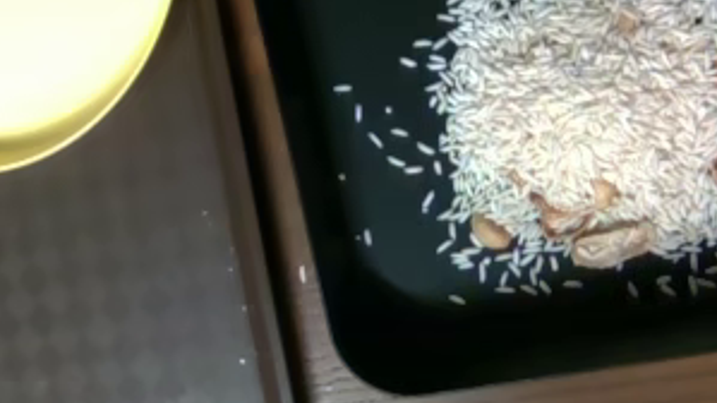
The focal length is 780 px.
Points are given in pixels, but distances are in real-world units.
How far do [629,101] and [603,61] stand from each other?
0.055 ft

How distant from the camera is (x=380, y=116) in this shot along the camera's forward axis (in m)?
0.30

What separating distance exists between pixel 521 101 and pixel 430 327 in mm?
89

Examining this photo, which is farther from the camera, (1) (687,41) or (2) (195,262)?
(2) (195,262)

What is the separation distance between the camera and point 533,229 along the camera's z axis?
11.66 inches

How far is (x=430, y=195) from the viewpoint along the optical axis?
0.30 metres

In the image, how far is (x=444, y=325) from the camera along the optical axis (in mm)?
302

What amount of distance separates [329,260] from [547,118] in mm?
93

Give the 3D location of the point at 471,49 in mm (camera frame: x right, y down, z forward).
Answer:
(40, -56, 296)

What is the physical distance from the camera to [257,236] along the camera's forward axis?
0.30 metres

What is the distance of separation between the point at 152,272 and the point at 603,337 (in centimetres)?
17.1

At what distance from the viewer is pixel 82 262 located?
0.32 metres

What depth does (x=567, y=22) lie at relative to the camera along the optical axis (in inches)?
11.49

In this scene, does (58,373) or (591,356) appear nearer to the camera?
(591,356)

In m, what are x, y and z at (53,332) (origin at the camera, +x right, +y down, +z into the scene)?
(-0.130, 0.056, 0.318)

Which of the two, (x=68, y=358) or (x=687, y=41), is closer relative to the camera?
(x=687, y=41)

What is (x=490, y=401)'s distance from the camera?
0.989ft

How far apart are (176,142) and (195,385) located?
99mm

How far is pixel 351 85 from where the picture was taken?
0.989ft

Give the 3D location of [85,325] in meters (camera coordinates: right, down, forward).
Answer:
(-0.116, 0.053, 0.316)

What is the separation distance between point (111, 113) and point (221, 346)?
0.11m
